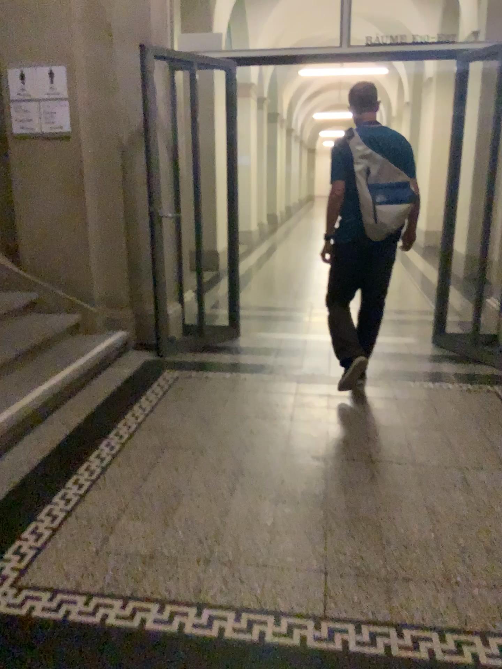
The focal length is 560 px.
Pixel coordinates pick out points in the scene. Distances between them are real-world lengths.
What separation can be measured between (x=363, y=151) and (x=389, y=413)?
1.47 m

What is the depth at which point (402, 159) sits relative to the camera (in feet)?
10.4

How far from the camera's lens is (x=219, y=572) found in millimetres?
1870

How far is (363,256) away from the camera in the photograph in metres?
3.32

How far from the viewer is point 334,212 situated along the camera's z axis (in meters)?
3.26

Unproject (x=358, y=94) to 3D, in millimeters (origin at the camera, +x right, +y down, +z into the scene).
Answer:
(604, -1300, 3133)

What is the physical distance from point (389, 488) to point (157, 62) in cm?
338

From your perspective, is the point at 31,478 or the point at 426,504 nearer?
the point at 426,504

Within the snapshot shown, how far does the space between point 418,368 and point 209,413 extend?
1566mm

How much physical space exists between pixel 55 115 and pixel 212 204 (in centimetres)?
133

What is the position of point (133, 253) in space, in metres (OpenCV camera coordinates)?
(-0.91, -0.58, 4.39)

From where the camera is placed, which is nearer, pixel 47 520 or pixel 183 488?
pixel 47 520

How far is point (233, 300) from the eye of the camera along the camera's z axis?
473 cm

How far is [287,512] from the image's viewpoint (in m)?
2.21

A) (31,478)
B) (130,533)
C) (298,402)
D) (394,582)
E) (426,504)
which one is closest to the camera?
(394,582)

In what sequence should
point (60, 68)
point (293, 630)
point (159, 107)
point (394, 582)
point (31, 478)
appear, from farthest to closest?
point (159, 107), point (60, 68), point (31, 478), point (394, 582), point (293, 630)

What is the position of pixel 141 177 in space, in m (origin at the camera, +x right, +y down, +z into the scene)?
(-0.82, -1.13, 4.26)

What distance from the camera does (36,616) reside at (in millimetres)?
1678

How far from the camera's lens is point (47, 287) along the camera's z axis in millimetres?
4172

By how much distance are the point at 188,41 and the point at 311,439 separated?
3371mm

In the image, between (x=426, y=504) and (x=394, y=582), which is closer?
(x=394, y=582)

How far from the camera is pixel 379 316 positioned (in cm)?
362

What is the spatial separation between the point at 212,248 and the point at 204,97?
118 centimetres
